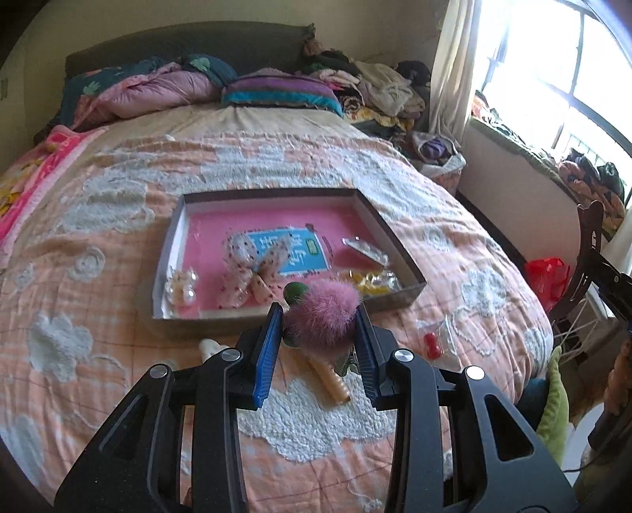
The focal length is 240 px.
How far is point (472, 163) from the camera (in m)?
1.462
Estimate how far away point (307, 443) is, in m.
0.166
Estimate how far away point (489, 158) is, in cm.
132.1
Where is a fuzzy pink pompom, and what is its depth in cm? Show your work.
Pixel: (319, 323)
Edges: (287, 312), (354, 324)
Apparent size = sqrt((354 - 287)**2 + (324 - 312)**2) = 68 px
Actual size ~ 3.1 cm
Depth = focal length * actual size / apparent size = 240 * 3.1 / 68 = 10.9 cm
